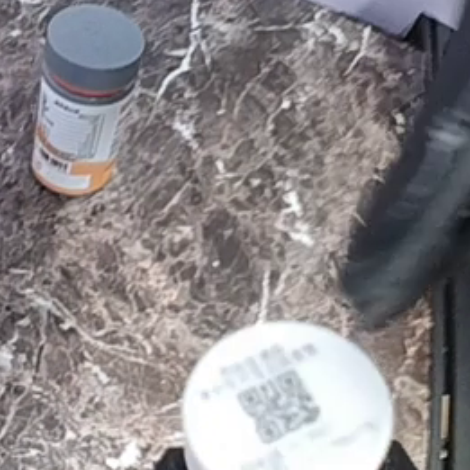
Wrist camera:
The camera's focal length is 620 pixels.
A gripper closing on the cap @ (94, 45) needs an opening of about 49 mm.
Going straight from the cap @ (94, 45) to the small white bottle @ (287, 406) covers 258 mm.
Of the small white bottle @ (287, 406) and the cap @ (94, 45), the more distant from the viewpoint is the cap.
